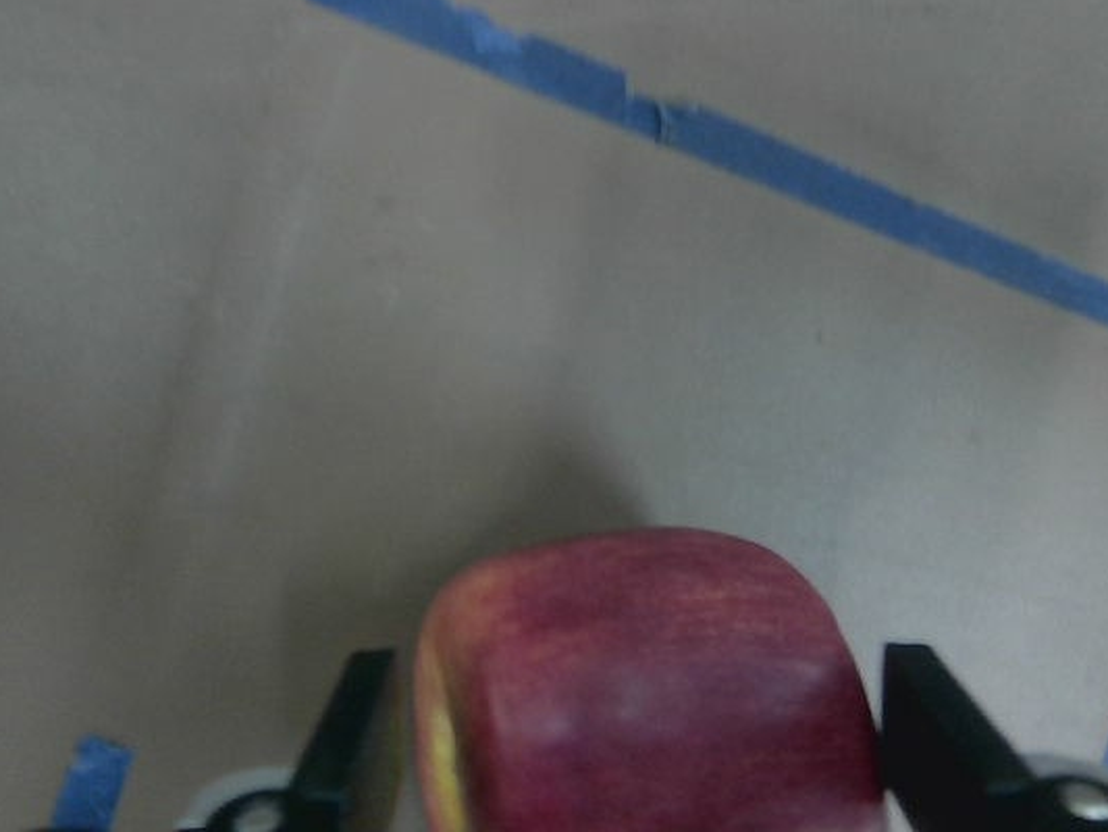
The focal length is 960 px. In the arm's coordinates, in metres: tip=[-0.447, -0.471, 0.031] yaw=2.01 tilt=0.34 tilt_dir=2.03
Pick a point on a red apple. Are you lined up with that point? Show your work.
Red apple: pixel (653, 681)
Spot straight below the gripper: (635, 682)
Error right in the picture ≈ -0.007 m
Error up in the picture ≈ 0.012 m
Picture right, in the arm's axes = (cos(yaw), sin(yaw)) = (cos(2.01), sin(2.01)) = (-0.425, 0.905)
Picture up, in the arm's axes = (-sin(yaw), cos(yaw)) = (-0.905, -0.425)
Move = error right · picture right + error up · picture up = -0.007 · (-0.425, 0.905) + 0.012 · (-0.905, -0.425) = (-0.008, -0.011) m
New position = tip + move = (-0.447, -0.471) + (-0.008, -0.011) = (-0.455, -0.482) m
Length of the move = √((-0.008)² + (-0.011)²) = 0.014 m
Lined up (within 0.02 m)? 0.014 < 0.02, so yes
